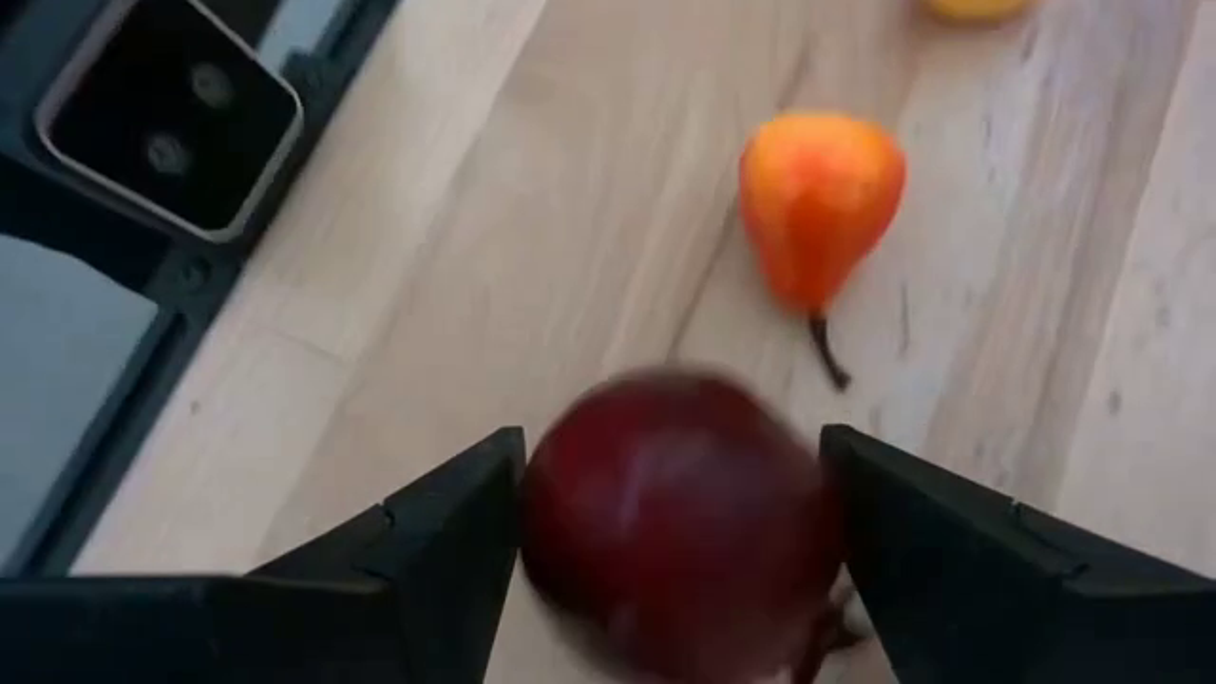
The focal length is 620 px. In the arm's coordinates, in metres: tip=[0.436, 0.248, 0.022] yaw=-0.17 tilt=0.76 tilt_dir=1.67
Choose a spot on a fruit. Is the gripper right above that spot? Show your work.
Fruit: at (681, 544)
Where the gripper would land: (670, 450)
Gap right in the image ≈ 0.005 m
Gap up in the image ≈ -0.017 m
Image right, in the arm's axes = (cos(yaw), sin(yaw)) = (cos(-0.17), sin(-0.17)) = (0.986, -0.169)
Image up, in the arm's axes = (-sin(yaw), cos(yaw)) = (0.169, 0.986)
Move = gap right × image right + gap up × image up = 0.005 × (0.986, -0.169) + (-0.017) × (0.169, 0.986) = (0.002, -0.018) m
Goal = tip + move = (0.436, 0.248) + (0.002, -0.018) = (0.438, 0.230) m
Distance to move = √(0.002² + (-0.018)²) = 0.018 m
Lined up (within 0.02 m)? 0.018 < 0.02, so yes
